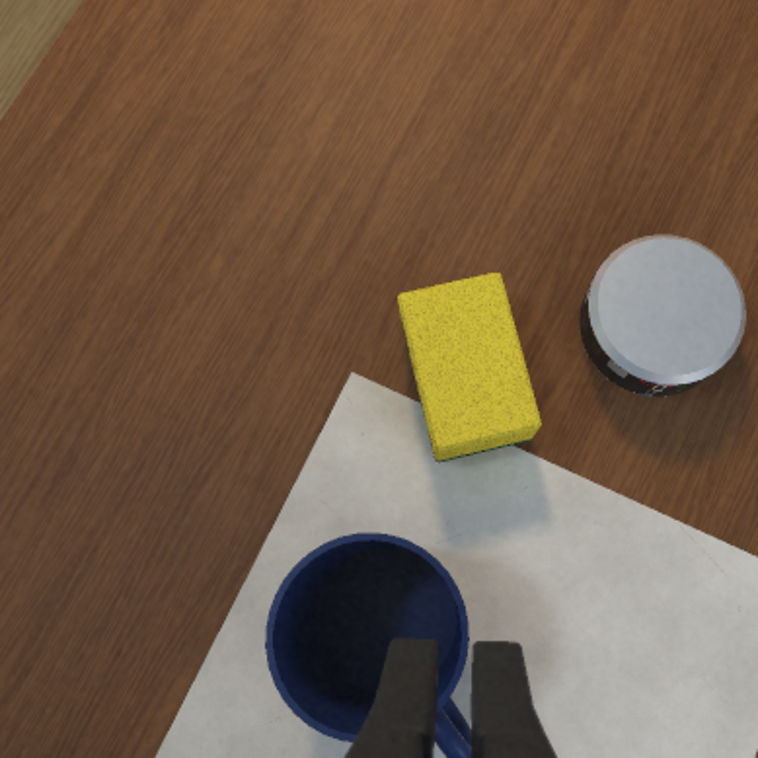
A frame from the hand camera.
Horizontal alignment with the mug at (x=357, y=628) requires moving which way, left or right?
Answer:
Left, as far as I can tell.
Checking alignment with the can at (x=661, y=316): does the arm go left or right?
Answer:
I'm going with right.
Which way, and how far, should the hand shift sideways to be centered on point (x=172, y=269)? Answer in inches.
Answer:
It comes to 7 in to the left.
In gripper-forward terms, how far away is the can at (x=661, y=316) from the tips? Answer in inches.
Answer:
Approximately 11 in.
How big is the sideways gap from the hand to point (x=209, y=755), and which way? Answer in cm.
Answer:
13 cm to the left, more or less.
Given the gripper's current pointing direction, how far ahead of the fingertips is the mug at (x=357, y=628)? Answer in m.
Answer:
Looks like 0.25 m.
